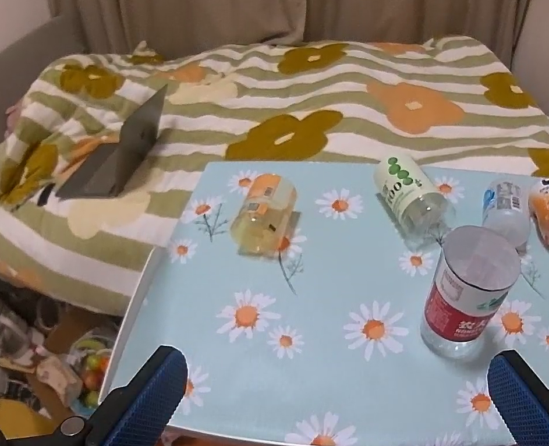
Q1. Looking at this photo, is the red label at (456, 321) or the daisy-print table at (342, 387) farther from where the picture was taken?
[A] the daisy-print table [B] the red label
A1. [A]

